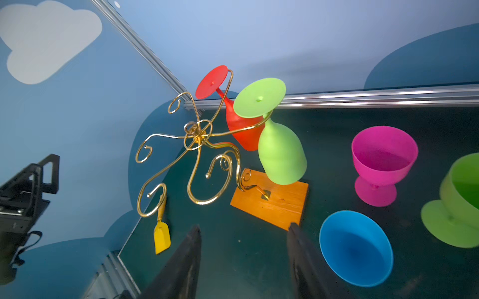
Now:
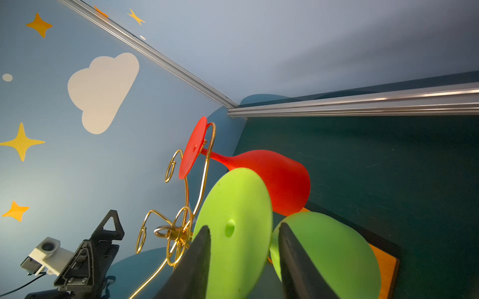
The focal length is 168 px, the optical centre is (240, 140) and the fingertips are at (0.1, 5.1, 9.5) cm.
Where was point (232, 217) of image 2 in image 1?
[261, 95]
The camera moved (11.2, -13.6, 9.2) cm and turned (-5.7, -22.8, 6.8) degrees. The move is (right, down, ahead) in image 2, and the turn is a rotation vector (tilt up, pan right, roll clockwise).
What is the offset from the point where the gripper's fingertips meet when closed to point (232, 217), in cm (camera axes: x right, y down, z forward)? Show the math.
Match in image 1: (261, 95)
Lens distortion: small, but non-square pixels can throw off triangulation
Depth ≈ 11.1 cm
Right of the camera ≈ -0.5 cm
Down from the camera ≈ 4.7 cm
From the fingertips = (right, down, depth) - fingertips = (-0.5, 4.7, 11.1) - (0.1, 5.1, 9.5) = (-0.6, -0.4, 1.6) cm
If I closed now, would that point be between the fingertips? no
